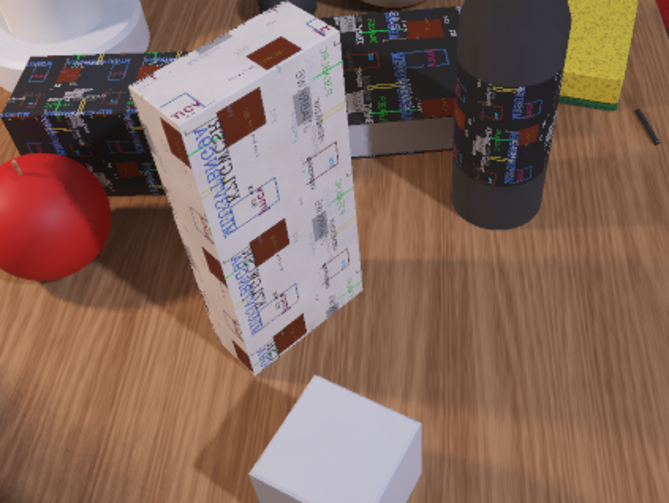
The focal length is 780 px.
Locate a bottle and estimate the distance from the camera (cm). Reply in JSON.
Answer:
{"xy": [511, 57], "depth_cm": 40.0}

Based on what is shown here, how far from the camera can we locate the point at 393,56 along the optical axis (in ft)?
1.893

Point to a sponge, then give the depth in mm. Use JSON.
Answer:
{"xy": [597, 48], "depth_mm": 567}

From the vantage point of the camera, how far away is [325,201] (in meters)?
0.400

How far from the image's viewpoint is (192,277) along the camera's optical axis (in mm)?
497

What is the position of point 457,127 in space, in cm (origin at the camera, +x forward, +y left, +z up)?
(46.3, -7.4, 7.4)

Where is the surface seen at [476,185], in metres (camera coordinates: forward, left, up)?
(0.478, -0.088, 0.040)

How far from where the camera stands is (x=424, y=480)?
39.7 cm

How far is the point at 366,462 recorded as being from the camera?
1.133 feet

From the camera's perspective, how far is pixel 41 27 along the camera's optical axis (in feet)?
1.987

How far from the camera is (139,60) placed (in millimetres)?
525

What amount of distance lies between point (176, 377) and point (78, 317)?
0.081 metres

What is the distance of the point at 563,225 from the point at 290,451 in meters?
0.248

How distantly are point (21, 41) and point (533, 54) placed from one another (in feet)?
1.369

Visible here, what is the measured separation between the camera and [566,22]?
15.81 inches
